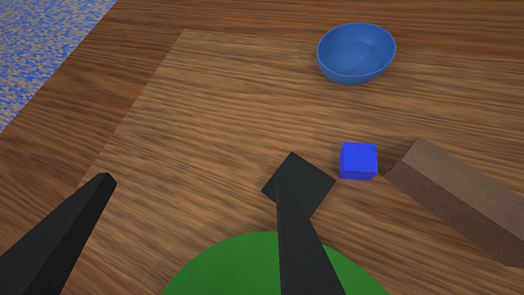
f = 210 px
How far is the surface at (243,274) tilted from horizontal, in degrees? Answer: About 19°.
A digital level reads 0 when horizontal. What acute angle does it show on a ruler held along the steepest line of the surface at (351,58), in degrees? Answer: About 0°.
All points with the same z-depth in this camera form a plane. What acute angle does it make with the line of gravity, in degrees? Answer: About 63°.
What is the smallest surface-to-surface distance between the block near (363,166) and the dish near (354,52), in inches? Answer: About 3.4 inches.
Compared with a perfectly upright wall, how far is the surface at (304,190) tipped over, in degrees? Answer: About 90°.
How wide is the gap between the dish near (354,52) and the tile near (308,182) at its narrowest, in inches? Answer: About 4.3 inches.
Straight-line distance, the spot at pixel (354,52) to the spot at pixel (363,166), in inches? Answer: About 7.0 inches.
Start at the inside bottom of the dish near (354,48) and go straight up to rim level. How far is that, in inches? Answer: About 0.9 inches.
